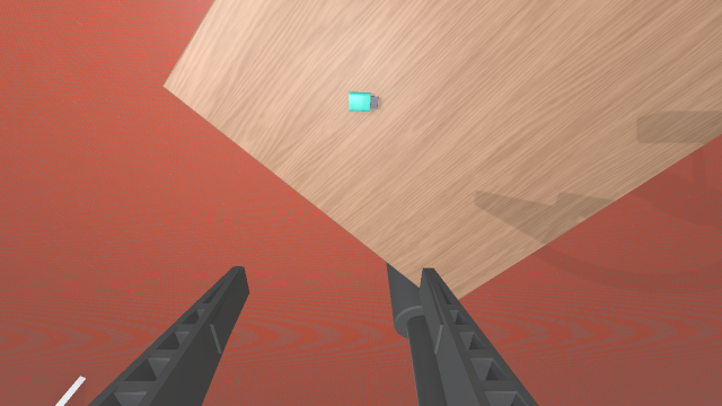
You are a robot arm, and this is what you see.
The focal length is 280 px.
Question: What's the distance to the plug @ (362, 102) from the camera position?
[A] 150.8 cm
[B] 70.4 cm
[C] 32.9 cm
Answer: [C]

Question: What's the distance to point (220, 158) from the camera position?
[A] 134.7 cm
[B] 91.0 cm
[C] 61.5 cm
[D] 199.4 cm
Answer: [A]

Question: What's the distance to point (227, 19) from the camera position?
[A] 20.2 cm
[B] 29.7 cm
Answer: [B]

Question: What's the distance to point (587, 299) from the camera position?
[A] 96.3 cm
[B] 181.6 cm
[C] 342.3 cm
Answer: [B]

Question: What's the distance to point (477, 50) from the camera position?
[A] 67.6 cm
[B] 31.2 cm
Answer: [B]

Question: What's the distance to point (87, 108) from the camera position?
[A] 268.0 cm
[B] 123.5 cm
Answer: [B]

